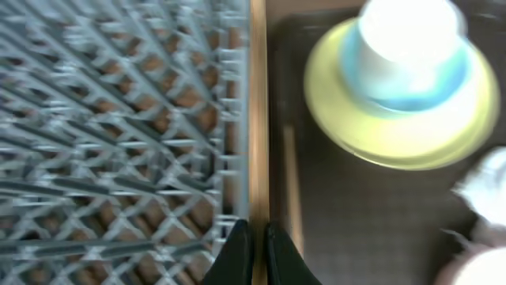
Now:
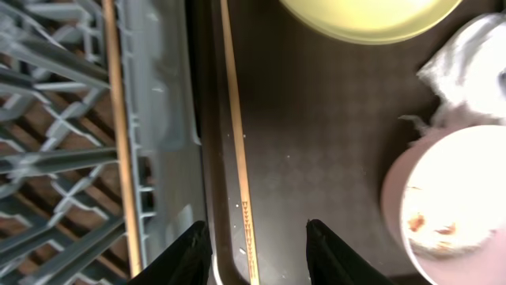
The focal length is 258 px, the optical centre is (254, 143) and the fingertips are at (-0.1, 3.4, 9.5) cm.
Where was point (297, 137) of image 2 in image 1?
[348, 245]
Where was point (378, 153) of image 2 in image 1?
[425, 264]
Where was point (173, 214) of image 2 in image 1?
out of view
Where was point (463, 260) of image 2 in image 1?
out of view
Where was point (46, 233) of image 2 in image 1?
out of view
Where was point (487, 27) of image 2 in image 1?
out of view
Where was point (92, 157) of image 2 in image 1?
[191, 249]
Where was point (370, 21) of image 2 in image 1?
[402, 151]
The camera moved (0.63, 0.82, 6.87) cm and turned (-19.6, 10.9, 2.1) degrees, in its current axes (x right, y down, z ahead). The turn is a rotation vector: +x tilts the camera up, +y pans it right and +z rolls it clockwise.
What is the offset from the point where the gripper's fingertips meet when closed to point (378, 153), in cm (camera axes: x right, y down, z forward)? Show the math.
Same point in image 1: (425, 264)
Lens distortion: small
Corrected for the turn = (425, 264) rotated by (19.6, -10.9, -2.1) degrees = (353, 157)
Shift in x = 353 - 378 = -25 px
Pixels from centre = 353 - 254 = 99 px
Depth = (focal length · move right - pixels from centre · move ahead) / shift = (258 · 0.63 - 99 · 6.87) / (-25) = (162.54 - 680.13) / (-25) = -517.59 / (-25) = 20.7 cm
Right of the camera = (x - centre x) · depth / focal length = (378 - 254) · 20.7 / 258 = 9.9 cm
Down from the camera = (y - centre y) · depth / focal length = (153 - 143) · 20.7 / 258 = 0.8 cm
From the fingertips = (right, down, depth) - fingertips = (9.9, 0.8, 20.7) - (-0.1, 3.4, 9.5) = (10.0, -2.6, 11.2) cm
Between the fingers? no
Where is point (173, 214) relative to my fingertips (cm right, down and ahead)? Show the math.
Same point in image 1: out of view, so can't triangulate
Depth by eye ≈ 13.9 cm
Right of the camera = (x - centre x) · depth / focal length = (173 - 254) · 13.9 / 258 = -4.4 cm
Down from the camera = (y - centre y) · depth / focal length = (214 - 143) · 13.9 / 258 = 3.8 cm
From the fingertips = (right, down, depth) - fingertips = (-4.4, 3.8, 13.9) - (-0.1, 3.4, 9.5) = (-4.3, 0.4, 4.4) cm
Between the fingers? no
